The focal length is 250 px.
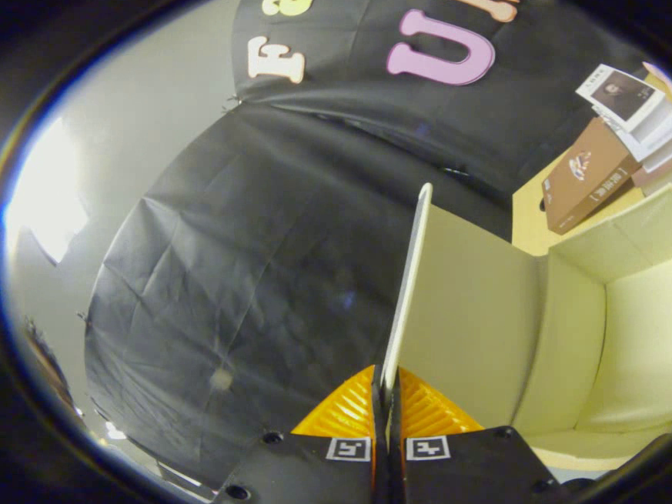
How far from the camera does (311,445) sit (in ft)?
0.196

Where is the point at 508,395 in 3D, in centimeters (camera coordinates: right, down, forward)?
(13.7, 13.8, 14.1)

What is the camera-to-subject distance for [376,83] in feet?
2.371

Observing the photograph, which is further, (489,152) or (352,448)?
(489,152)

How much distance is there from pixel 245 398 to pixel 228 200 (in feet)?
2.311

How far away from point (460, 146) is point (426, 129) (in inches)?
5.71

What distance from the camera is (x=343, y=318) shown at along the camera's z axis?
0.649 m

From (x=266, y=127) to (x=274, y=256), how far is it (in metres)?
0.698

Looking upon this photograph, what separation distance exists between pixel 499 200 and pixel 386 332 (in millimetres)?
720

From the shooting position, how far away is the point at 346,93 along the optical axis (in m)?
0.820

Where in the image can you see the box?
(652, 335)

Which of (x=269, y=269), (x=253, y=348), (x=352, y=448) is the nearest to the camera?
(x=352, y=448)

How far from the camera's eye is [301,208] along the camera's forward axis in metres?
0.786

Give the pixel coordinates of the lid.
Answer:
(406, 282)

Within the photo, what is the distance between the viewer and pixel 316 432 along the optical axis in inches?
2.92

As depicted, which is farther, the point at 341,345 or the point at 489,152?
the point at 489,152

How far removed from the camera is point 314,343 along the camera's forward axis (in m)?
0.623

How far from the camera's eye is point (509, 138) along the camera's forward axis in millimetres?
625

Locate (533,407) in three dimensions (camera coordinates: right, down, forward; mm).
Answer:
(168, 161, 131)
